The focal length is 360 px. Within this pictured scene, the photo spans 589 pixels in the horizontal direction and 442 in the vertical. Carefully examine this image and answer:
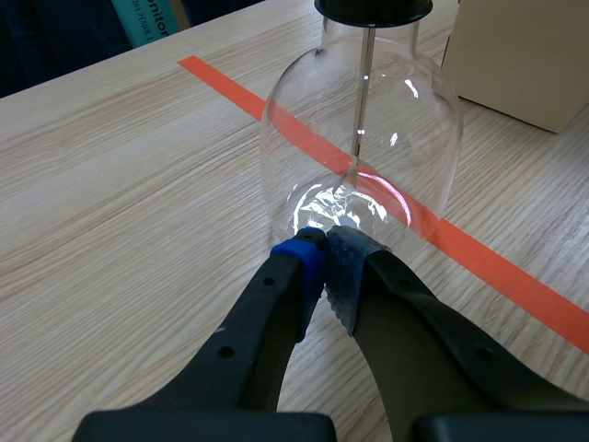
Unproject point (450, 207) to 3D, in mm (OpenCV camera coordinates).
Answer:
(91, -13, 214)

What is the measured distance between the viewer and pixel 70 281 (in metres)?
0.199

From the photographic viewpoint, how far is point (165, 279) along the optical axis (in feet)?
0.643

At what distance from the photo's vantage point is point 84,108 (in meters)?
0.309

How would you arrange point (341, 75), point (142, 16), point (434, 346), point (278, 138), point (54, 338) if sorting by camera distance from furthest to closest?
point (142, 16), point (54, 338), point (278, 138), point (341, 75), point (434, 346)

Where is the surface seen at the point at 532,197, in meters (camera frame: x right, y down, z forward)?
(0.140, -0.019, 0.214)

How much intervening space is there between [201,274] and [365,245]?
0.383 ft

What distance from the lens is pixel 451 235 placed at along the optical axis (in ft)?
0.661

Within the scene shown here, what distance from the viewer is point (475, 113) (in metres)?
0.268

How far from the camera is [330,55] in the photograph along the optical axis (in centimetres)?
12.7

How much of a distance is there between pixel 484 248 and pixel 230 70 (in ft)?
0.867

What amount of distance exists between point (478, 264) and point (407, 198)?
64mm

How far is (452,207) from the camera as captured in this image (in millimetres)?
214

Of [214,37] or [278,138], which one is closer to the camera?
[278,138]

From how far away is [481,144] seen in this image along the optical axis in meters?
0.247

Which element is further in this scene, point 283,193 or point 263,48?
point 263,48

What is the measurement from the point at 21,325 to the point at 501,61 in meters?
0.332

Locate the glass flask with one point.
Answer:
[361, 148]
